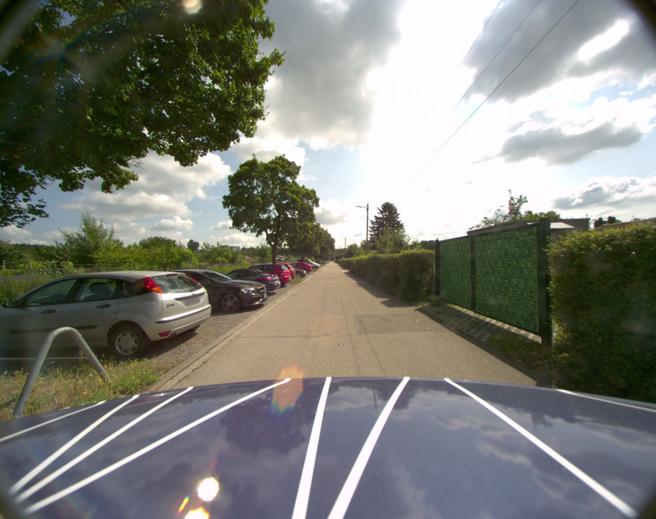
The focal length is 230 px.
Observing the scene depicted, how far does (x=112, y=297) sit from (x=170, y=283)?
0.89 m

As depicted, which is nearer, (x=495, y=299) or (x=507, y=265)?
(x=507, y=265)

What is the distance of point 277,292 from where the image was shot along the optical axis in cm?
1107

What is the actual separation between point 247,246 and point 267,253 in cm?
423

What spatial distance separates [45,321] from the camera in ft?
12.4

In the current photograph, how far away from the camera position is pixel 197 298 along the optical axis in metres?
4.92

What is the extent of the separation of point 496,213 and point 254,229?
17912 mm

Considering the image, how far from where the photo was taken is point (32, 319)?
3.80m

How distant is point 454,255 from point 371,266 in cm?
864

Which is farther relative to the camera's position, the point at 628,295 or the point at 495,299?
the point at 495,299

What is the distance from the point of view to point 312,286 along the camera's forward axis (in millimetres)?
15276

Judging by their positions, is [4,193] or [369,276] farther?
[369,276]

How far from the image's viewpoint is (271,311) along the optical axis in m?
7.87

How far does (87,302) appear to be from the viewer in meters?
4.13

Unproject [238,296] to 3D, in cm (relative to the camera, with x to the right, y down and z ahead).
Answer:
(-284, 107, 723)

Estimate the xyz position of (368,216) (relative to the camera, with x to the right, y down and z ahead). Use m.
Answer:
(4.20, -4.86, 24.56)

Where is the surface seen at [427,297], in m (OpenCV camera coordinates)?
(3.59, 1.28, 8.39)

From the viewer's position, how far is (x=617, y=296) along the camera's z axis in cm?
212

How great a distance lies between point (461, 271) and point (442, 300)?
1.59m

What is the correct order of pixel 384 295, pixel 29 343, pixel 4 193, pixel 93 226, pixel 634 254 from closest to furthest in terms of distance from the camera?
pixel 634 254 → pixel 4 193 → pixel 29 343 → pixel 384 295 → pixel 93 226

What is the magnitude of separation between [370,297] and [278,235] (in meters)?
10.0

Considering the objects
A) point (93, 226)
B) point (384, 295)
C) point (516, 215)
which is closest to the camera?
point (384, 295)

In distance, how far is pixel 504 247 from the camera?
4.80 m
